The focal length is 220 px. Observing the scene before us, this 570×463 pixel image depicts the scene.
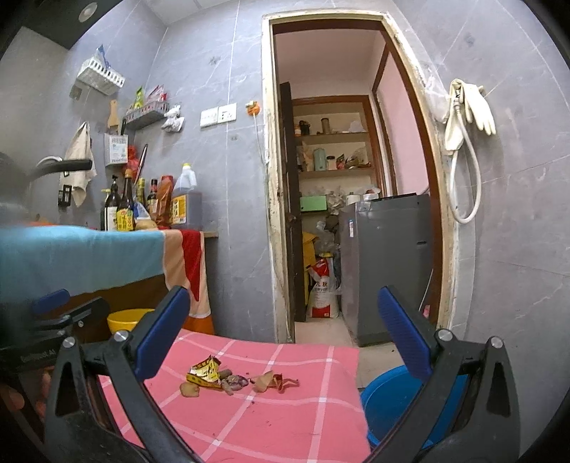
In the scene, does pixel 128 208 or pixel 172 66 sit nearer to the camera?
pixel 128 208

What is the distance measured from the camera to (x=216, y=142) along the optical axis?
834 mm

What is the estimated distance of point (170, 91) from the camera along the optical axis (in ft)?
2.926

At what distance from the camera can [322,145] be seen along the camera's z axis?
209.6 cm

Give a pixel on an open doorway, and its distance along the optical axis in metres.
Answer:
(338, 195), 1.945 metres

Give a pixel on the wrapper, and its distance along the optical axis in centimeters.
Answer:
(205, 372), 28.0 centimeters

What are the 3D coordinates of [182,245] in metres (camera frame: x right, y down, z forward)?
(-0.282, 0.054, 0.581)

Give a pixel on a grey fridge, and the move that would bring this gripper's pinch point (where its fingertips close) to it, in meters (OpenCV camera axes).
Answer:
(388, 264), offset (0.575, 0.166, 0.933)

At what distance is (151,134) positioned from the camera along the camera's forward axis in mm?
903

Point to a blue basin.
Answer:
(395, 402)

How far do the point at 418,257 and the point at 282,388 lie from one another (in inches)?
43.29

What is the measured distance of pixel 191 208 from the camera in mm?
673

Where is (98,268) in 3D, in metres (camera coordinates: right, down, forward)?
(-0.346, 0.080, 0.302)

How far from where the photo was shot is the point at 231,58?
0.834m

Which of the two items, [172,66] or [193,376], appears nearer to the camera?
[193,376]

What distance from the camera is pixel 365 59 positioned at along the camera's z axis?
1.540 metres

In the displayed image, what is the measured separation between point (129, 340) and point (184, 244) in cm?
57.3

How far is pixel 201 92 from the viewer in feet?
2.804

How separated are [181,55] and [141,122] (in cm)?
49.6

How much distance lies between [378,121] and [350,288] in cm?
158.2

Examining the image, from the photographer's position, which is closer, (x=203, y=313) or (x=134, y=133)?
(x=203, y=313)
